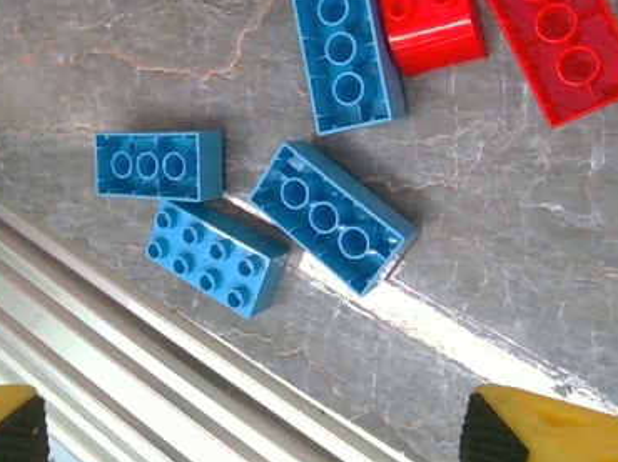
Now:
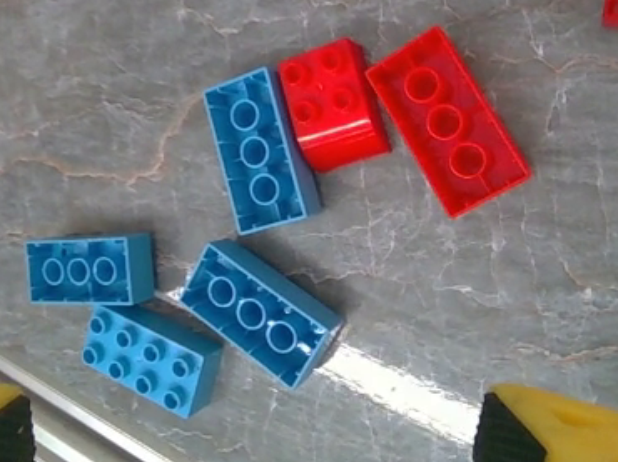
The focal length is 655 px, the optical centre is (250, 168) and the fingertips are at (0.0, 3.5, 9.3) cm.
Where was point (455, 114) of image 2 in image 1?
[568, 14]
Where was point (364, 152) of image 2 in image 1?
[458, 56]
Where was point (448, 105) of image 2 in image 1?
[561, 5]
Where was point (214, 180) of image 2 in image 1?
[292, 80]
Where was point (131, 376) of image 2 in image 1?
[194, 272]
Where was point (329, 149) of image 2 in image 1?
[421, 50]
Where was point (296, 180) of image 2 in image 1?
[384, 80]
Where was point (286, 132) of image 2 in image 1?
[376, 29]
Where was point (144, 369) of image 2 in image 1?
[208, 267]
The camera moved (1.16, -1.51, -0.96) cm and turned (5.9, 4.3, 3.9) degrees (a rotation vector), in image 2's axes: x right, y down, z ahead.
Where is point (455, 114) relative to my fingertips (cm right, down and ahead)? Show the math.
In image 1: (568, 14)
Lens distortion: small
Without the rotation = (568, 14) rotated by (-5.9, -4.3, -3.9) degrees = (496, 69)
Parallax in y = 69 - 114 = -45 px
Pixels from centre = 69 - 168 = -99 px
Depth = (focal length * move down - pixels from centre * move ahead) / parallax = (655 * (-1.51) - (-99) * (-0.96)) / (-45) = (-989.05 - 95.04) / (-45) = -1084.09 / (-45) = 24.1 cm
Right of the camera = (x - centre x) * depth / focal length = (455 - 250) * 24.1 / 655 = 7.5 cm
Down from the camera = (y - centre y) * depth / focal length = (114 - 168) * 24.1 / 655 = -2.0 cm
Offset = (right, down, depth) - fingertips = (7.5, -2.0, 24.1) - (0.0, 3.5, 9.3) = (7.5, -5.5, 14.8) cm
Would the fingertips close on that exact spot? no
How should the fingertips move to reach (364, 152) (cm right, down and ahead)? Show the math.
In image 1: (458, 56)
Lens distortion: small
Without the rotation = (458, 56) rotated by (-5.9, -4.3, -3.9) degrees = (397, 114)
Parallax in y = 114 - 152 = -38 px
Pixels from centre = 114 - 168 = -54 px
Depth = (focal length * move down - pixels from centre * move ahead) / parallax = (655 * (-1.51) - (-54) * (-0.96)) / (-38) = (-989.05 - 51.84) / (-38) = -1040.89 / (-38) = 27.4 cm
Right of the camera = (x - centre x) * depth / focal length = (364 - 250) * 27.4 / 655 = 4.8 cm
Down from the camera = (y - centre y) * depth / focal length = (152 - 168) * 27.4 / 655 = -0.7 cm
Offset = (right, down, depth) - fingertips = (4.8, -0.7, 27.4) - (0.0, 3.5, 9.3) = (4.8, -4.2, 18.1) cm
Would the fingertips close on that exact spot? no
